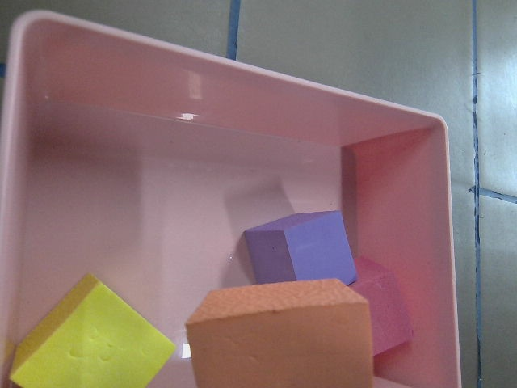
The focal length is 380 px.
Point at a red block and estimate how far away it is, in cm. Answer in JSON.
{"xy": [376, 283], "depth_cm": 32.4}
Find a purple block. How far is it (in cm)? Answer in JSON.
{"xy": [304, 246], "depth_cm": 28.5}
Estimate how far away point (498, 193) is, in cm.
55.4
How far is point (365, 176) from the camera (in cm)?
39.9
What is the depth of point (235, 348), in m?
0.104
